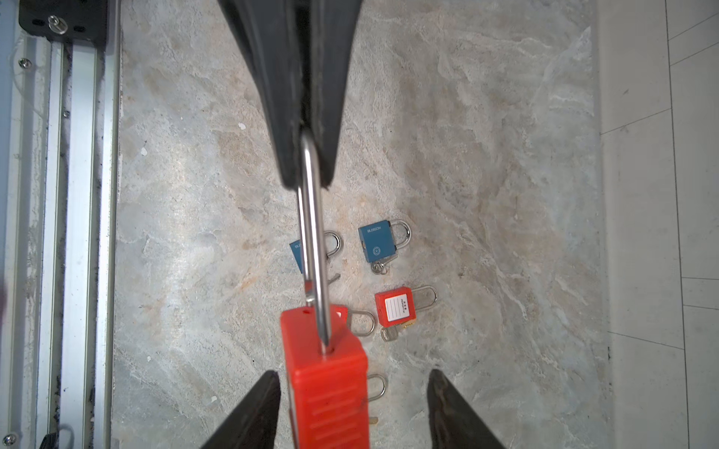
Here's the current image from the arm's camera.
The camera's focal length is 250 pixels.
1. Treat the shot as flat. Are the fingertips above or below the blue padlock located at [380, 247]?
below
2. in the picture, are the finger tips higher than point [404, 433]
yes
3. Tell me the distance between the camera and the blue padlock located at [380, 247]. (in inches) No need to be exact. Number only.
13
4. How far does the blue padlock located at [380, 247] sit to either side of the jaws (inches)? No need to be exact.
right 2
